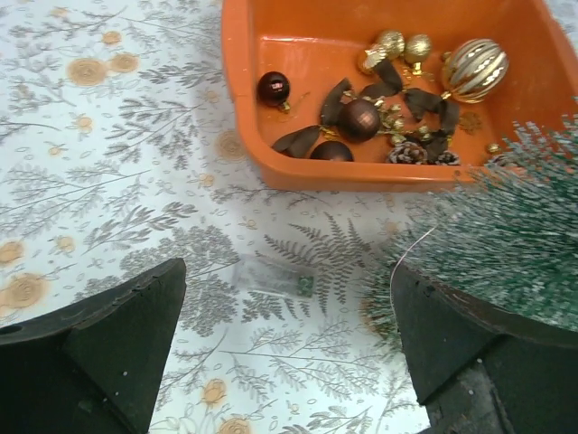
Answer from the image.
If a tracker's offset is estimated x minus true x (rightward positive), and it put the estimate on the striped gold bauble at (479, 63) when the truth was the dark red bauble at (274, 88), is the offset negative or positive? Positive.
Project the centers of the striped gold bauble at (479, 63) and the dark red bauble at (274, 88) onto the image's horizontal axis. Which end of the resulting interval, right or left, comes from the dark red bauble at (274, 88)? Left.
